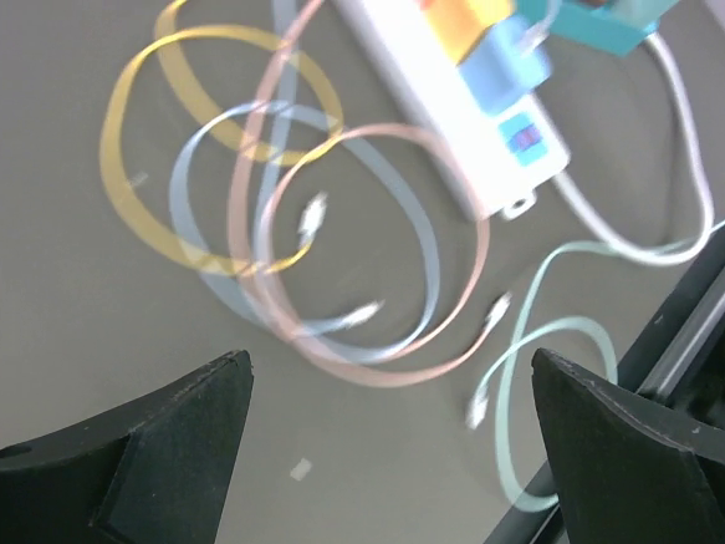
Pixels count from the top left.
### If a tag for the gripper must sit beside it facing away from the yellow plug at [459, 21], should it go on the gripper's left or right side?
Left.

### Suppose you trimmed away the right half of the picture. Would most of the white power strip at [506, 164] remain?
No.

